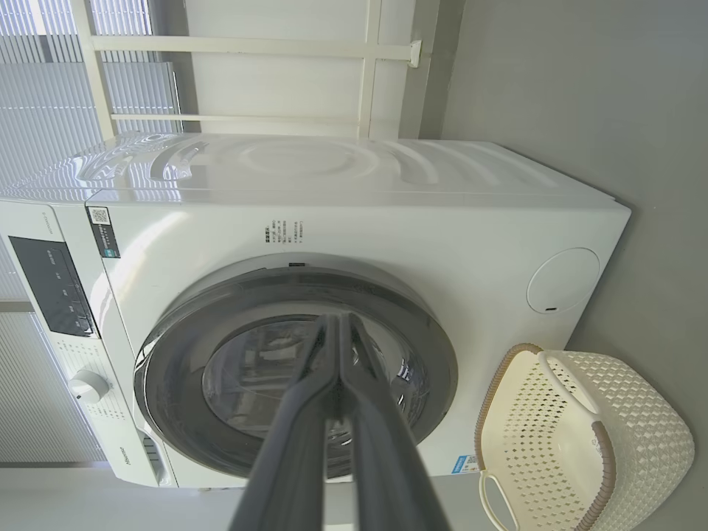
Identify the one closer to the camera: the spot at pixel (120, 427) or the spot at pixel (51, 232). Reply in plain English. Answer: The spot at pixel (51, 232) is the nearer one.
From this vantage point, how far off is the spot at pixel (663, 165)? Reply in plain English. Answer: It's roughly 0.436 meters from the lens.
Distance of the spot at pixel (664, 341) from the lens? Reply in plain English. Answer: The depth is 0.443 meters.
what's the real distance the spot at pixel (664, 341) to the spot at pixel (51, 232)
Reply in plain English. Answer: I get 0.731 meters.
